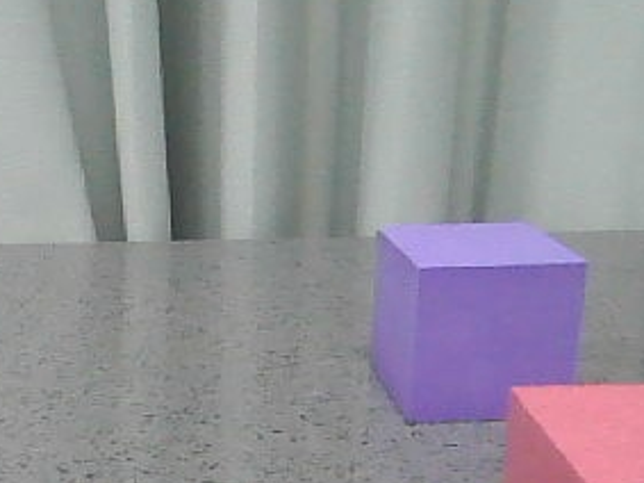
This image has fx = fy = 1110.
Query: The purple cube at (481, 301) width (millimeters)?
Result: 80mm.
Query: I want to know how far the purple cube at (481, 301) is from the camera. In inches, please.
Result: 15.5in.
